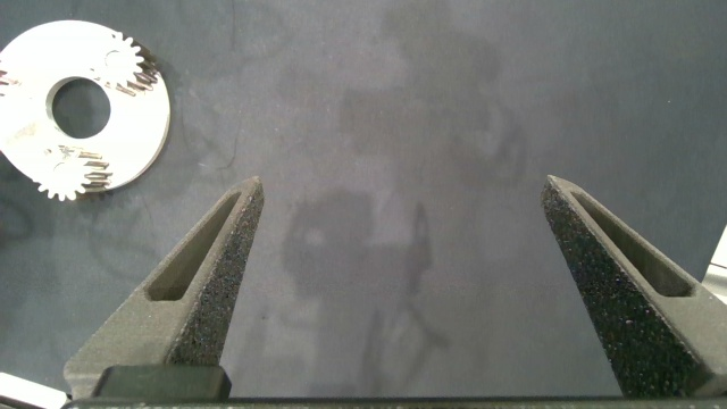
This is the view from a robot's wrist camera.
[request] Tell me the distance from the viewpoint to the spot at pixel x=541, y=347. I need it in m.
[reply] 0.345m from the camera.
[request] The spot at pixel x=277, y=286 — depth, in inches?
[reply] Maybe 12.8in.
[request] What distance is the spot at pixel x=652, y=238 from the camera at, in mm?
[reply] The camera is 347mm from the spot at pixel x=652, y=238.
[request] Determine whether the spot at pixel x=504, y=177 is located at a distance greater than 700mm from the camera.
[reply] no
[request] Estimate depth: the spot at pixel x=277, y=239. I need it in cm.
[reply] Maybe 32.3cm.
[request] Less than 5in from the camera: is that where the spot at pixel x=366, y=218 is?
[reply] no
